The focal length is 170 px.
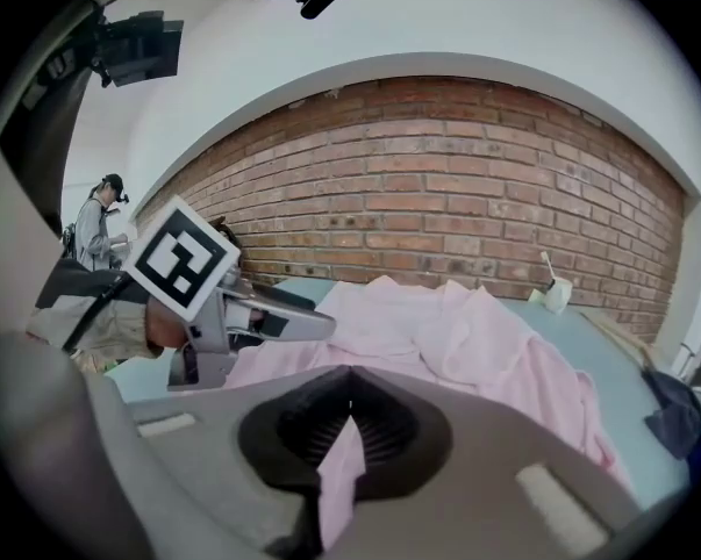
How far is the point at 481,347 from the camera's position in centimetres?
23.4

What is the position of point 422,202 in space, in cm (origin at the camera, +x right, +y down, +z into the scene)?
(21.0, -22.6, 46.5)

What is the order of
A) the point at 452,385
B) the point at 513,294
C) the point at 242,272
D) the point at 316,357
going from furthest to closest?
the point at 242,272 > the point at 513,294 > the point at 316,357 > the point at 452,385

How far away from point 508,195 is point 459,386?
1.725ft

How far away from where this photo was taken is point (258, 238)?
712 millimetres

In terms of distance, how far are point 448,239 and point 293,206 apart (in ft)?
1.780

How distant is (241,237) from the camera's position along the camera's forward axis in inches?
29.51

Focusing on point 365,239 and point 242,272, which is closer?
point 365,239

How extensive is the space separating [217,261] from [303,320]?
0.298 feet

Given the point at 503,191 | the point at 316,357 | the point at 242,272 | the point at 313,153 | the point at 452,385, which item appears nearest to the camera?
the point at 452,385

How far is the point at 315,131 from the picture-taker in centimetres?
50.0

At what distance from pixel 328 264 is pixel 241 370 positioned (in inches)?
18.34

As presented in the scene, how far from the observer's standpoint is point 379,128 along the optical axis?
17.16 inches

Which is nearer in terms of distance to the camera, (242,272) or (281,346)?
(281,346)

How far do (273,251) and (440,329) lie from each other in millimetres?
667

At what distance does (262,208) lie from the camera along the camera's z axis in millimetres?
662

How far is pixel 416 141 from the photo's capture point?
415 millimetres

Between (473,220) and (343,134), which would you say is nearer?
(473,220)

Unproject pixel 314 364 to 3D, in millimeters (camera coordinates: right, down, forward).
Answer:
(-50, 117, 227)

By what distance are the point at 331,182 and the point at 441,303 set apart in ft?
1.636

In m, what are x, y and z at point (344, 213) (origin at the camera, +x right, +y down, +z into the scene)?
(-0.019, -0.220, 0.554)

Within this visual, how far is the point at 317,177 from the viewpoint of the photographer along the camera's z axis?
21.54 inches

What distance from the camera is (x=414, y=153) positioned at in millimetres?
429
